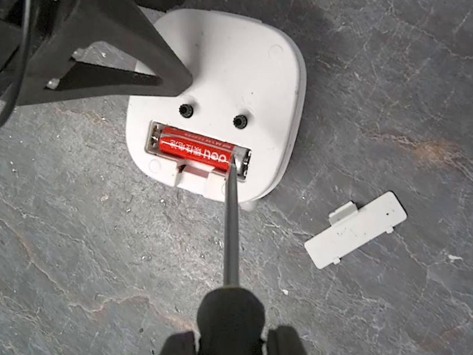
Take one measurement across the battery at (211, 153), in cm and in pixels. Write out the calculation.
True span ≈ 5.8 cm
Edges: (148, 135), (248, 165)
Apparent span = √((248 − 148)² + (165 − 135)²) = 104 px
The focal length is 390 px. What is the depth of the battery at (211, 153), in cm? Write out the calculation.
Distance = focal length × true span ÷ apparent span = 390 × 5.8 ÷ 104 = 21.8 cm
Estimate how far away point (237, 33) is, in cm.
19.8
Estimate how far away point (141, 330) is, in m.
0.26
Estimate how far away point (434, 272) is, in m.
0.22
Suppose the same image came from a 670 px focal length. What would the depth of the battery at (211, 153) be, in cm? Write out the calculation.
Distance = focal length × true span ÷ apparent span = 670 × 5.8 ÷ 104 = 37.4 cm
